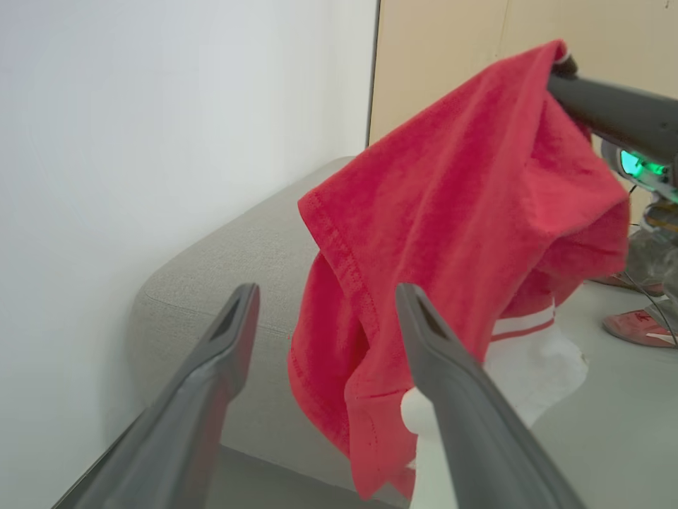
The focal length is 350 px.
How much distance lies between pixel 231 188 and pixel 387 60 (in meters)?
1.131

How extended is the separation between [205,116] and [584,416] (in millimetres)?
961

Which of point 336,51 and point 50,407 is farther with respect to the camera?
point 336,51

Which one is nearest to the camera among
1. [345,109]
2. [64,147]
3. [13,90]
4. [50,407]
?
[13,90]

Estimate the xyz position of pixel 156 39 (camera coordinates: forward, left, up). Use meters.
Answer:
(0.484, 0.269, 0.317)

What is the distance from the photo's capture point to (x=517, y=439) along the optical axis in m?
0.062

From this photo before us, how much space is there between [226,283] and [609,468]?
74.1cm

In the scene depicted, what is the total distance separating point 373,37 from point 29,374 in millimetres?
1650

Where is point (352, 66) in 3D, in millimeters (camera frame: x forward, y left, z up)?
(1317, -55, 735)

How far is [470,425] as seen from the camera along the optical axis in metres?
0.067

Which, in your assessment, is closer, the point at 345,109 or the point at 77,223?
the point at 77,223

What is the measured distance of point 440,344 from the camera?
8.2cm

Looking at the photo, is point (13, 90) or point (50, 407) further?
point (50, 407)

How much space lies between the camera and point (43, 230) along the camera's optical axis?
0.396 metres

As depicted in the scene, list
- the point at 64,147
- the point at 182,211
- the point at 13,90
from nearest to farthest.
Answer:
1. the point at 13,90
2. the point at 64,147
3. the point at 182,211

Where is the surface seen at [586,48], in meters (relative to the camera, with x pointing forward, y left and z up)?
(1.214, -0.913, 0.759)

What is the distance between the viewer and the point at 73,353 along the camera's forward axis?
1.535 feet

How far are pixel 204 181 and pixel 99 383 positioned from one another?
38.2cm

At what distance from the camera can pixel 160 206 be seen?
56.2cm

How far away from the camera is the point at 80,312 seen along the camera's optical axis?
1.528 feet

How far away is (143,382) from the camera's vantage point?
503 mm

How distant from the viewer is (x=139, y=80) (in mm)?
474

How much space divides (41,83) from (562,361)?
0.546 meters
